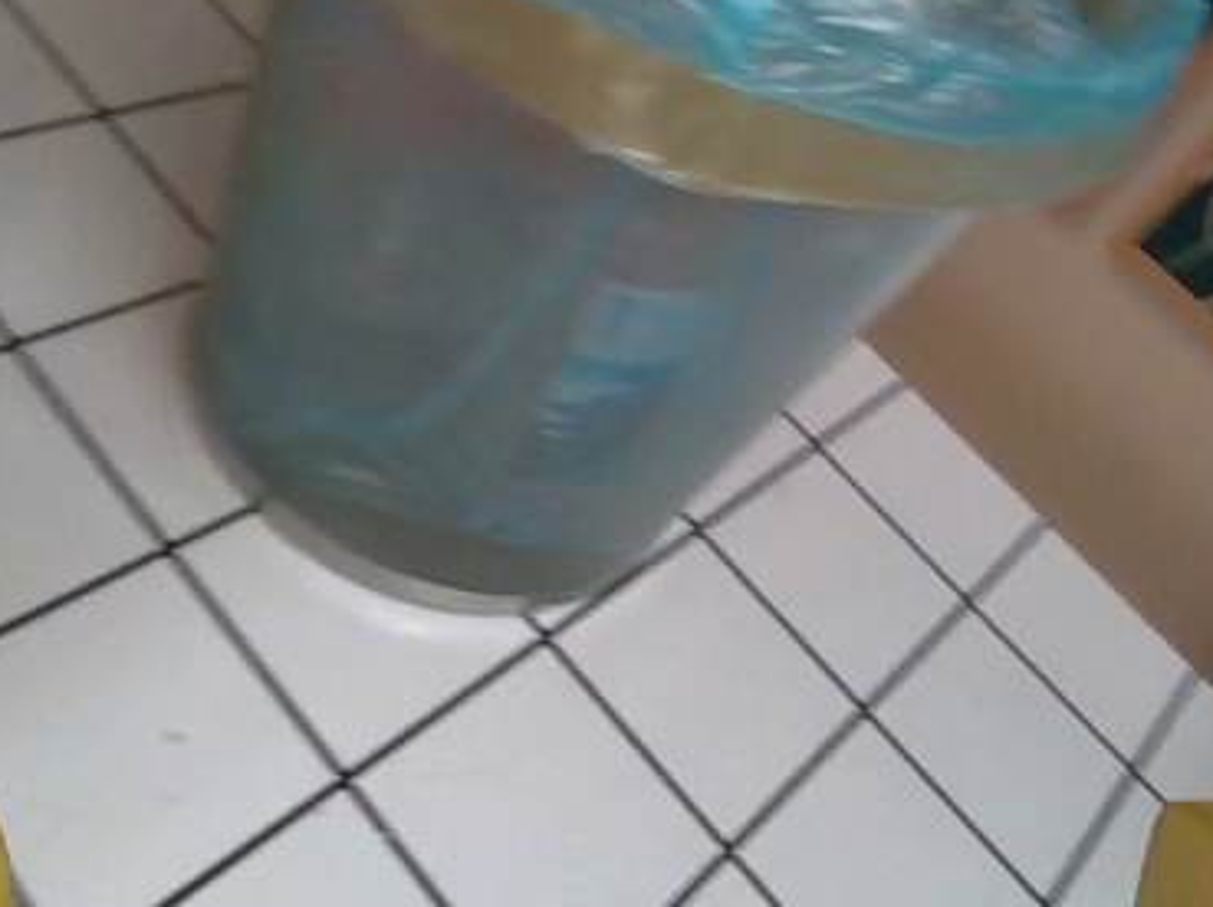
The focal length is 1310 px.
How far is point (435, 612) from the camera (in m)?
0.475
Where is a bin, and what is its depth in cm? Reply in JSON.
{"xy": [596, 159], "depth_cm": 30.2}
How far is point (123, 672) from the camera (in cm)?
41.1
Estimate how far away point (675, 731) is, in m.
0.485
